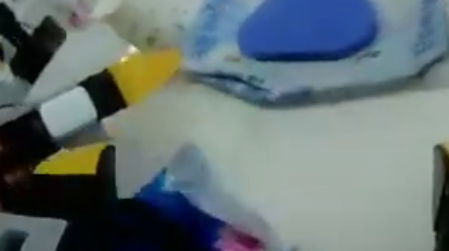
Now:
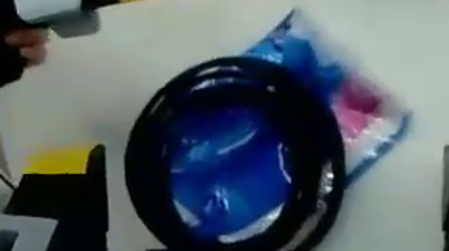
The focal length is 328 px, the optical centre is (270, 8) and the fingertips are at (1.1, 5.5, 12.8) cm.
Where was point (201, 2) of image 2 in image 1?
[112, 130]
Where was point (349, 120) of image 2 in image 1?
out of view
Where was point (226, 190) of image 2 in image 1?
out of view
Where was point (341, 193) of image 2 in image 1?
out of view
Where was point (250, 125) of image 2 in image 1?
out of view
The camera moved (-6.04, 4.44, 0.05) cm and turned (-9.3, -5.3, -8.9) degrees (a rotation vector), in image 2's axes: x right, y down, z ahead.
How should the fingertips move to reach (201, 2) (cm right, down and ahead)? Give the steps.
In image 1: (112, 130)
Lens distortion: too large to triangulate
Depth by eye: about 29.3 cm
Right of the camera = (x - centre x) * depth / focal length = (201 - 270) * 29.3 / 328 = -6.2 cm
Down from the camera = (y - centre y) * depth / focal length = (2 - 8) * 29.3 / 328 = -0.5 cm
From the fingertips = (right, down, depth) - fingertips = (-6.2, -0.5, 29.3) - (1.1, 5.5, 12.8) = (-7.3, -6.0, 16.5) cm
Between the fingers? no
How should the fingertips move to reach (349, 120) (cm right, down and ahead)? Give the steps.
In image 1: out of view, so can't triangulate
Depth by eye: about 15.0 cm
Right of the camera: about 3.9 cm
Down from the camera: about 5.5 cm
From the fingertips = (right, down, depth) - fingertips = (3.9, 5.5, 15.0) - (1.1, 5.5, 12.8) = (2.8, 0.0, 2.2) cm
Between the fingers? no
